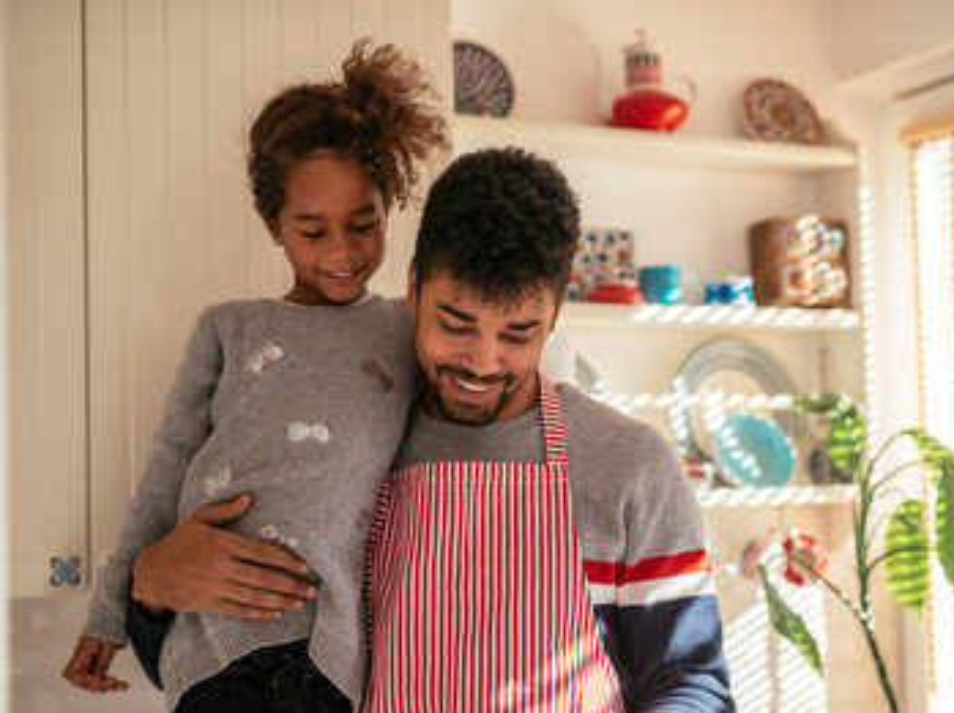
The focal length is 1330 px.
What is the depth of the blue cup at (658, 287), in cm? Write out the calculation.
Opposite edges: (639, 284), (681, 284)
Physical size ≈ 10.2 cm
Size in the image = 681 − 639 = 42 px
Depth = focal length × physical size ÷ size in the image = 1330 × 10.2 ÷ 42 = 323.0 cm
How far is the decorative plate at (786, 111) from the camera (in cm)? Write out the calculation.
Opposite edges: (741, 115), (820, 115)
Physical size ≈ 20.8 cm
Size in the image = 820 − 741 = 79 px
Depth = focal length × physical size ÷ size in the image = 1330 × 20.8 ÷ 79 = 350.2 cm
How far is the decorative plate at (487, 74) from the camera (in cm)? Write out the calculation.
Opposite edges: (480, 44), (480, 116)
Physical size ≈ 17.1 cm
Size in the image = 116 − 44 = 72 px
Depth = focal length × physical size ÷ size in the image = 1330 × 17.1 ÷ 72 = 315.9 cm
